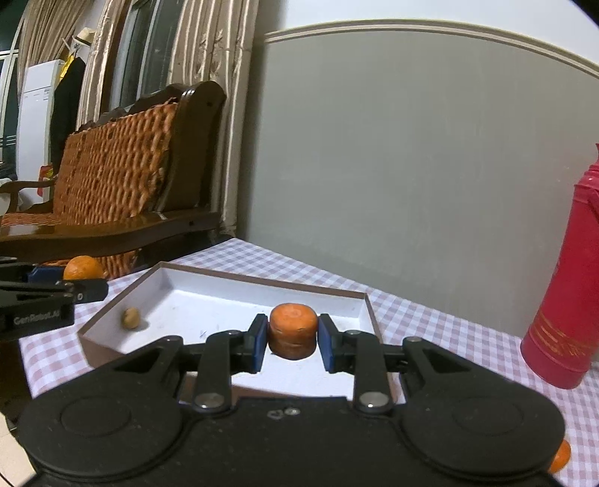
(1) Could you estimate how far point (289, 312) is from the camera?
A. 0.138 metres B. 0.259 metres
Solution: A
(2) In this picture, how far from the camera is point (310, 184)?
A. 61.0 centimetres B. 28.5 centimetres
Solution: A
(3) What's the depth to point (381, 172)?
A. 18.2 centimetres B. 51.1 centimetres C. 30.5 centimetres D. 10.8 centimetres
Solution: B
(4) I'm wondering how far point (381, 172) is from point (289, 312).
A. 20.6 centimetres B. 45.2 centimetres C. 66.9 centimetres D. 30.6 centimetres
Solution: B
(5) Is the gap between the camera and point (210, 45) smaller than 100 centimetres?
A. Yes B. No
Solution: A
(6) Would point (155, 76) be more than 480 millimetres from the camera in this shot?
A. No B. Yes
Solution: B
